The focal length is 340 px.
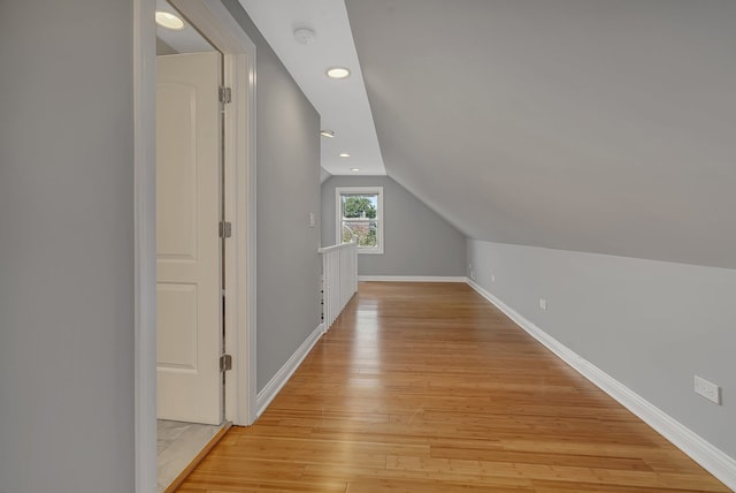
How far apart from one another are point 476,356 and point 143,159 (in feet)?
8.95

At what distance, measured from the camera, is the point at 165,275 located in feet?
6.06

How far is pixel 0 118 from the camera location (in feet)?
2.63

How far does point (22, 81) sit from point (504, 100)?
167 cm

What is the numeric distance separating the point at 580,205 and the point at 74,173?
224cm

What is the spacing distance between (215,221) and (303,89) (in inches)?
60.6

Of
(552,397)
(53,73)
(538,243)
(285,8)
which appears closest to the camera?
(53,73)

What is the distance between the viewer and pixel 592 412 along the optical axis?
1986 mm

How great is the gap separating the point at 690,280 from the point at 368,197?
20.1 feet

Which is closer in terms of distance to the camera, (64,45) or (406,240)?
(64,45)

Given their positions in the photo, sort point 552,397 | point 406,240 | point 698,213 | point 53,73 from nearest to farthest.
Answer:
point 53,73 → point 698,213 → point 552,397 → point 406,240

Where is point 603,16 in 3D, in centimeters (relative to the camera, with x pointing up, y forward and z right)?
(61, 92, 63)

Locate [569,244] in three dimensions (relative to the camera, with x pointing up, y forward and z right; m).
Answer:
(0.01, 2.63, 1.54)

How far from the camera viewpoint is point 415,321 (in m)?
4.04

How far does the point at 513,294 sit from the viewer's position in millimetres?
4203

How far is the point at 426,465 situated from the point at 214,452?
0.99m

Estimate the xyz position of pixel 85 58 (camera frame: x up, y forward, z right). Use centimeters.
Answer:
(51, 94, -77)

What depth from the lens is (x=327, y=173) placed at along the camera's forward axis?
6965 millimetres

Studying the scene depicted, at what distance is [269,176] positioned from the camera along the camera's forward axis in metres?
2.15

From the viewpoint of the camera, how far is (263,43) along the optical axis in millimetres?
2053

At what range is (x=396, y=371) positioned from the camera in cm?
257

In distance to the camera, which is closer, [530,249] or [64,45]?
[64,45]
